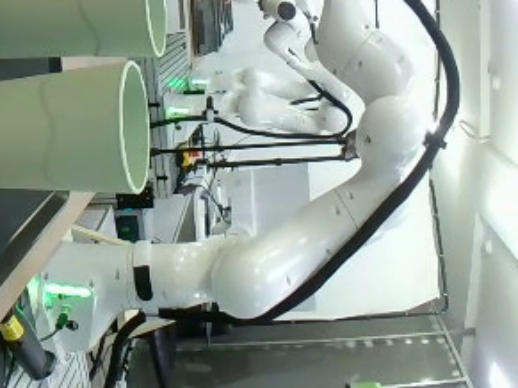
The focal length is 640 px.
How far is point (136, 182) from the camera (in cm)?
42.5
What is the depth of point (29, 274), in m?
0.63
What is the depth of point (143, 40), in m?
0.48
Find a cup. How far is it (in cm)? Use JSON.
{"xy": [70, 129], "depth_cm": 37.8}
